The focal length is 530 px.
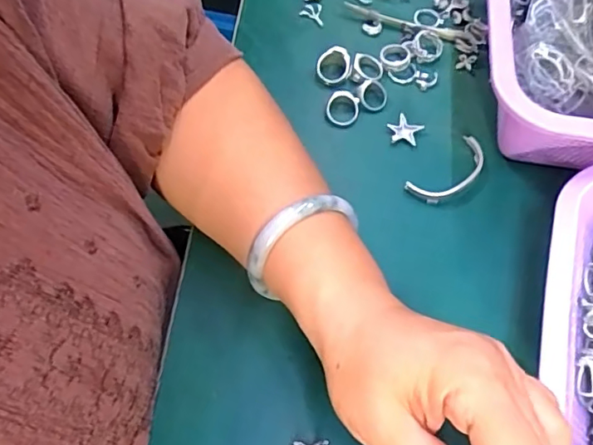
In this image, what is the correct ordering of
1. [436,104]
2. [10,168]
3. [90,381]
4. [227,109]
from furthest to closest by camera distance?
[436,104], [227,109], [90,381], [10,168]

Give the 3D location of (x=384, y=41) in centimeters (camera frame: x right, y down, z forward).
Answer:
(6.8, -14.0, 41.3)

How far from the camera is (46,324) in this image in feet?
0.659

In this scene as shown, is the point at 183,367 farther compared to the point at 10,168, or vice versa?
the point at 183,367

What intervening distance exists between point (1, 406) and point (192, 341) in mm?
134

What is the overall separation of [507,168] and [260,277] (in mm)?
203

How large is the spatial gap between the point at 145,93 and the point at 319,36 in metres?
0.195

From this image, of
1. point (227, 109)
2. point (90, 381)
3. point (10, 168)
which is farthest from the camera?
point (227, 109)

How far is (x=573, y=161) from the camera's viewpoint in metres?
0.352

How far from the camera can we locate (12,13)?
0.190m

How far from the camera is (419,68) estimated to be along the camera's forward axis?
40.3cm

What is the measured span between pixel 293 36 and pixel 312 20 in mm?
23

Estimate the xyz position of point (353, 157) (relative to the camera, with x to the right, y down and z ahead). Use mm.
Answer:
(40, -46, 373)

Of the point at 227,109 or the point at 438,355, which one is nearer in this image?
the point at 438,355

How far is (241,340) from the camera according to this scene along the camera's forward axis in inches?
12.42

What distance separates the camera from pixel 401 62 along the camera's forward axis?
0.402m

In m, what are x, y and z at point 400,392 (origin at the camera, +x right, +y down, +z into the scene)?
(0.041, 0.067, 0.209)

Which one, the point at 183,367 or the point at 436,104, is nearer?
the point at 183,367

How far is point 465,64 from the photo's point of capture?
16.03 inches

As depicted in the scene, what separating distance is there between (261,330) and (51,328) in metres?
0.138

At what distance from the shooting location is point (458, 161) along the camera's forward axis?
1.227ft

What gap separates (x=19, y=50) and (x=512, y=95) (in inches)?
9.67

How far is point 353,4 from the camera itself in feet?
1.398
